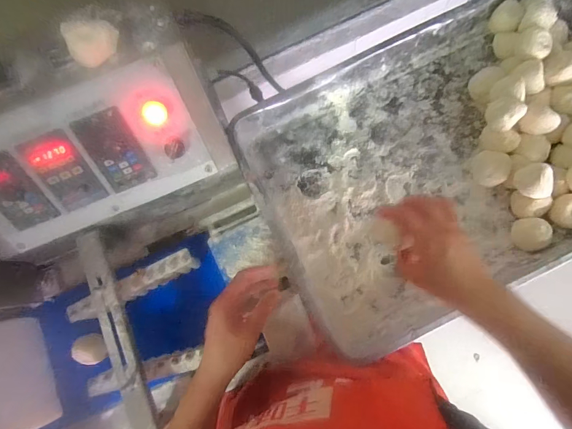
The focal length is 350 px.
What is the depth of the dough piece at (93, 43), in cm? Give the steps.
Edge pixels: (60, 32), (119, 33)
Real span ≈ 6.4 cm
Span in pixels = sqrt((119 - 60)^2 + (33 - 32)^2) = 59 px
Distance = focal length * real span / span in pixels = 350 * 6.4 / 59 = 38.0 cm
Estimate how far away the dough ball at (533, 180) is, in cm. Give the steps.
Edge pixels: (512, 180), (554, 180)
Real span ≈ 5.8 cm
Span in pixels = 554 - 512 = 42 px
Distance = focal length * real span / span in pixels = 350 * 5.8 / 42 = 48.3 cm
